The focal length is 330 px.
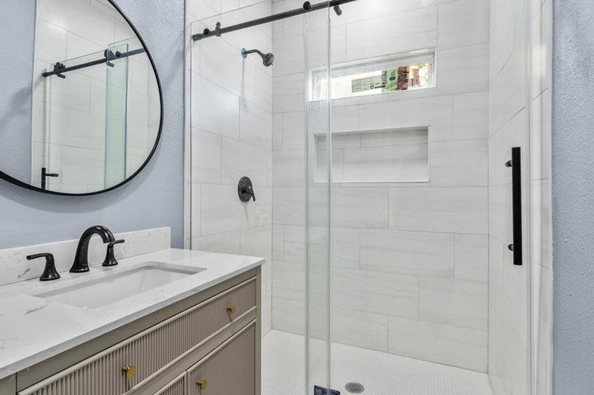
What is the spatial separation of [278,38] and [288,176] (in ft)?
2.72

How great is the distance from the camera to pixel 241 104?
195cm

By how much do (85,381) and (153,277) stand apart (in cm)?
59

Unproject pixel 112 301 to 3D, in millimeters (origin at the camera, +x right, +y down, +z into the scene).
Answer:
(-624, 352, 1088)

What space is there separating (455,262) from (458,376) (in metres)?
0.65

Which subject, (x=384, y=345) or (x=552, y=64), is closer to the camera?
(x=552, y=64)

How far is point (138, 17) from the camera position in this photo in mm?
1441

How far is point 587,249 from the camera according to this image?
87cm

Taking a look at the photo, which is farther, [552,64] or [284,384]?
[284,384]

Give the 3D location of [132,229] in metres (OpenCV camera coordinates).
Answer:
(-0.72, 0.14, 1.40)

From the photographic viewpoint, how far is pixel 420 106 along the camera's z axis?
6.68ft

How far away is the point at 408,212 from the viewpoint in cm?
209

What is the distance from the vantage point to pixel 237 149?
192 cm

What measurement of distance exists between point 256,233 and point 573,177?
1.52 m

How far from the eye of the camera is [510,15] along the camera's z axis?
57.2 inches

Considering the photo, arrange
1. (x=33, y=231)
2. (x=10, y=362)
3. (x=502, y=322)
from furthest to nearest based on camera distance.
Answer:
(x=502, y=322) → (x=33, y=231) → (x=10, y=362)

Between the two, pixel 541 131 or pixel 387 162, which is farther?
pixel 387 162

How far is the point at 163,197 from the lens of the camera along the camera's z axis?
61.8 inches

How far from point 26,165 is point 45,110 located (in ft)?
0.65

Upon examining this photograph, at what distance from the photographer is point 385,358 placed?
83.2 inches

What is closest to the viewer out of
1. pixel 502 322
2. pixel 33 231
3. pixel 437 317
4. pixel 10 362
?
pixel 10 362

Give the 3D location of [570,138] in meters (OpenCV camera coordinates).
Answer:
(0.78, -0.17, 0.95)

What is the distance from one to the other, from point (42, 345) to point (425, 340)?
206cm
